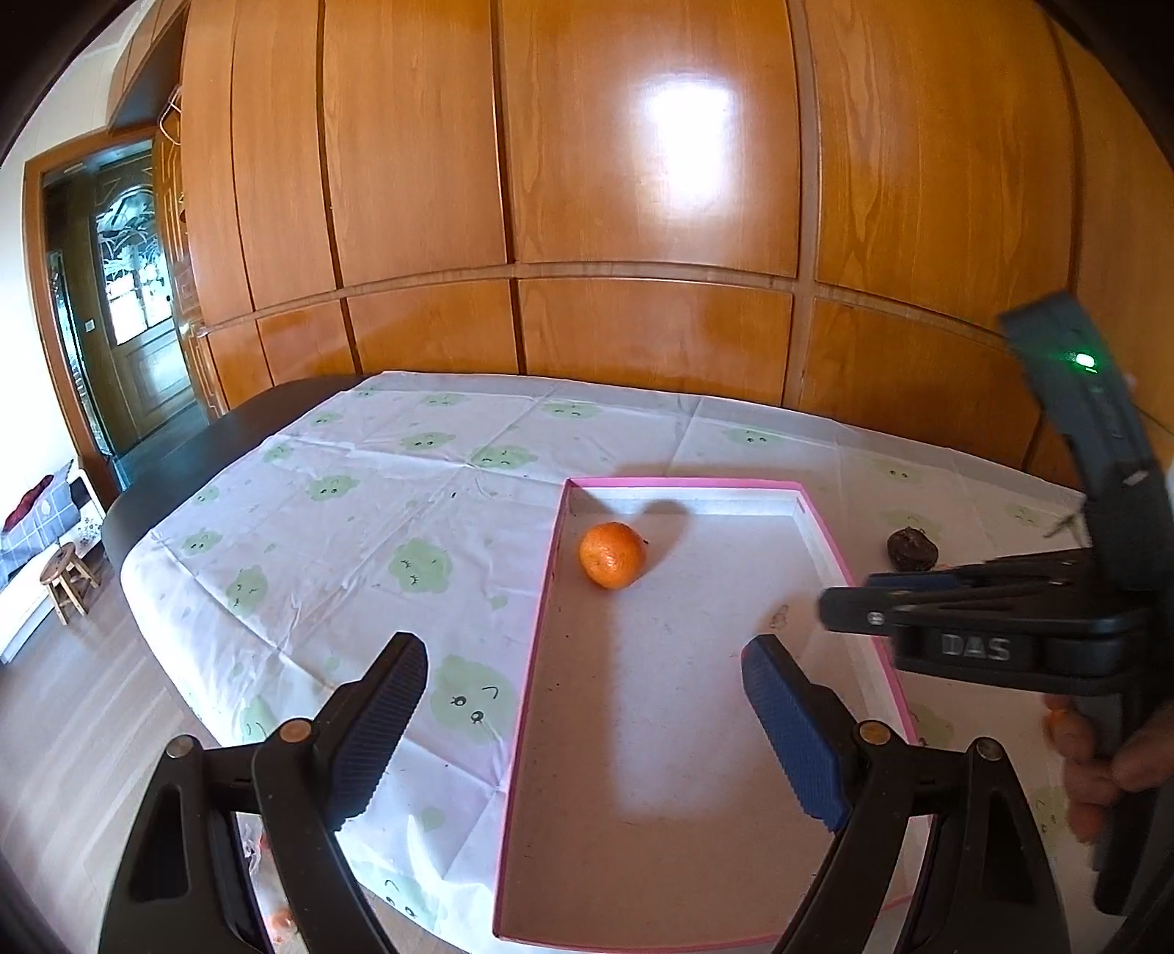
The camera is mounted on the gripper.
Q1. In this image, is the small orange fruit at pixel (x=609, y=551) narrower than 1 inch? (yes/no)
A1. No

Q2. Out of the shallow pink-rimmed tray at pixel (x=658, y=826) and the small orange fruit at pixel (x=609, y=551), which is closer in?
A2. The shallow pink-rimmed tray

